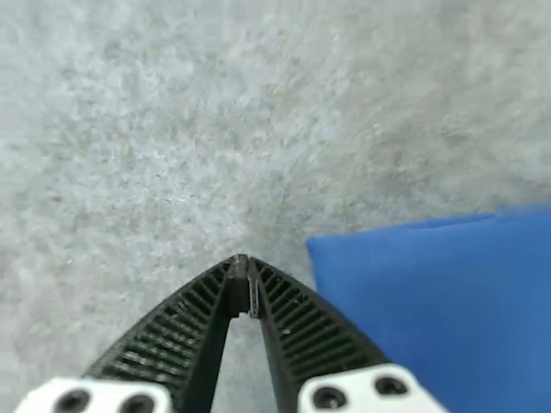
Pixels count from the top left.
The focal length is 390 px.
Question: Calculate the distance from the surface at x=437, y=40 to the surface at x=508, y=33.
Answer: 1.1 in.

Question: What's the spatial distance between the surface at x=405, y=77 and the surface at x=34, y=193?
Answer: 5.5 in.

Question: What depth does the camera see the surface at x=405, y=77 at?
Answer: 5.8 in.

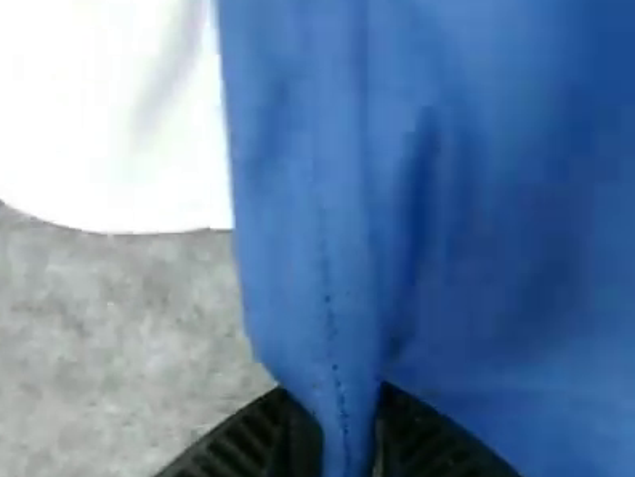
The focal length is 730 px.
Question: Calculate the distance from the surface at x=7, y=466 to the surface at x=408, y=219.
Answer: 4.4 in.

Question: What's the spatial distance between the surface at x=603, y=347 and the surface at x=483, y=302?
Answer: 1.0 in.

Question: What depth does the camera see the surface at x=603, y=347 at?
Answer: 5.2 in.

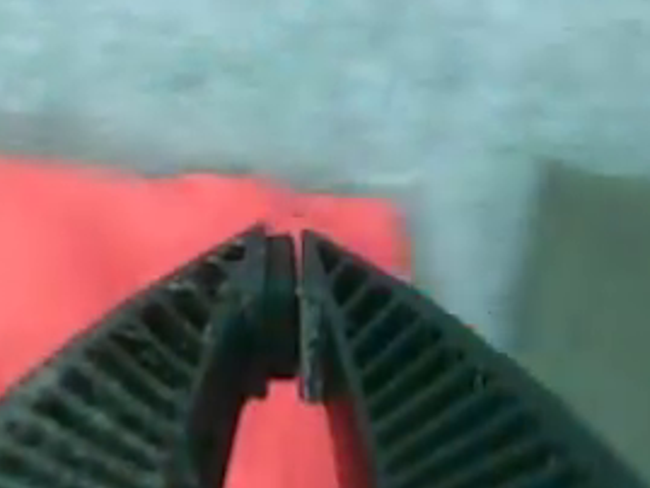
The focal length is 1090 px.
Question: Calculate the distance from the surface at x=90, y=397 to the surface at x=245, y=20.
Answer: 3.6 in.

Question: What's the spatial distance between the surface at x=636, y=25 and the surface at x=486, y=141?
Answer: 1.3 in.

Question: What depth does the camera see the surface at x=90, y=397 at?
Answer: 4.1 in.

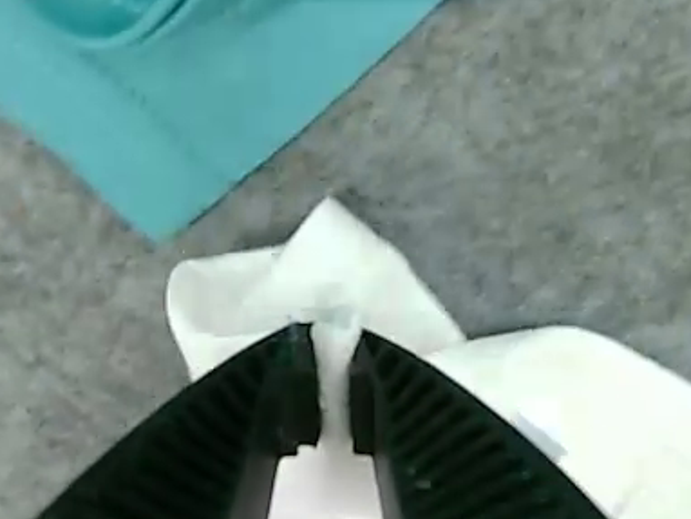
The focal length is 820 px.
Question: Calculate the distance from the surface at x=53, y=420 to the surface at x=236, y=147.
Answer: 3.2 in.

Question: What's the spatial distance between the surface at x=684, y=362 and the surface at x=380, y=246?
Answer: 2.5 in.

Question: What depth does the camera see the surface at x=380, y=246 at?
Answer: 5.6 in.

